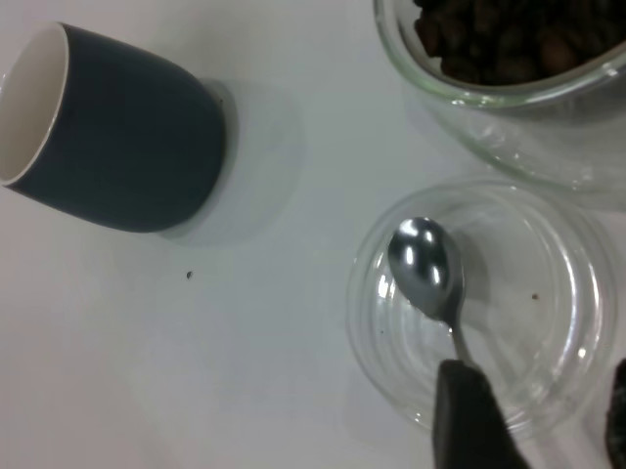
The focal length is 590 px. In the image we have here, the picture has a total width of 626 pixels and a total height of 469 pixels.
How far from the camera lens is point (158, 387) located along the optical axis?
1.036 ft

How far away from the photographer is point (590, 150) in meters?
0.186

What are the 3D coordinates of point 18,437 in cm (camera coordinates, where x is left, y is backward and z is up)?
(19.9, -41.2, -13.6)

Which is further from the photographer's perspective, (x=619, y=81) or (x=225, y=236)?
(x=225, y=236)

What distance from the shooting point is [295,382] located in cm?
25.3

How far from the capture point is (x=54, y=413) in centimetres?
38.4

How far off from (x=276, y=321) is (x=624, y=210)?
14.7 centimetres

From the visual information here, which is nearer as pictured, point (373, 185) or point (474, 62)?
point (474, 62)

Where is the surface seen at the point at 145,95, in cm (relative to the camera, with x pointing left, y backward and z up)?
(7.5, -27.8, 6.7)

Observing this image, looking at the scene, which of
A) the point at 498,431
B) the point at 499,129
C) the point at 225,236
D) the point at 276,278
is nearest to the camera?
the point at 498,431

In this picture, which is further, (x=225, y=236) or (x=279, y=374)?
(x=225, y=236)

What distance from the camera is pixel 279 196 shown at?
0.282 meters

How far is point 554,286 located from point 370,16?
0.478 ft

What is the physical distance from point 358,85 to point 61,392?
0.896 ft

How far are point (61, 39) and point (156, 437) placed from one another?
0.199 m

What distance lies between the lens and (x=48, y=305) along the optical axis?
41.9cm

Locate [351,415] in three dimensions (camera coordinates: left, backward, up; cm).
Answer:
(-1.7, -23.1, -6.8)

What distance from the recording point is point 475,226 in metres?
0.210

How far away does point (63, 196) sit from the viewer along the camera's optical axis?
0.276 metres

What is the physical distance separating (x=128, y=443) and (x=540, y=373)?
22.8 cm

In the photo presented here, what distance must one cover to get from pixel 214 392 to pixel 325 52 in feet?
0.557

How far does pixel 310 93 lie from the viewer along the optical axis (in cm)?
28.1

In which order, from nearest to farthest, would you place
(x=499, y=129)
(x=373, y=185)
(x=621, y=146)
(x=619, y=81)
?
(x=619, y=81), (x=621, y=146), (x=499, y=129), (x=373, y=185)
